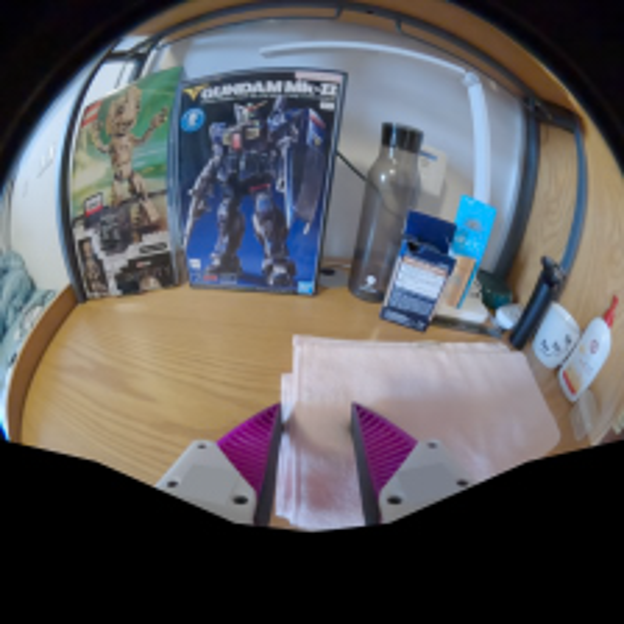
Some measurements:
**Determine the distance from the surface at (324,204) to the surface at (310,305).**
0.136 m

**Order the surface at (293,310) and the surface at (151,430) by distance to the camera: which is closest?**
the surface at (151,430)

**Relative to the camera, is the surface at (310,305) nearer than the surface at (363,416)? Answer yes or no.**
no

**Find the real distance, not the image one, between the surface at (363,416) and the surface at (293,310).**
0.201 m

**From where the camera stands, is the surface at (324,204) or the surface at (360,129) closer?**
the surface at (324,204)

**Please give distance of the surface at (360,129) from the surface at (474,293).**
0.353 m

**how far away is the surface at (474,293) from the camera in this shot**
0.354 m

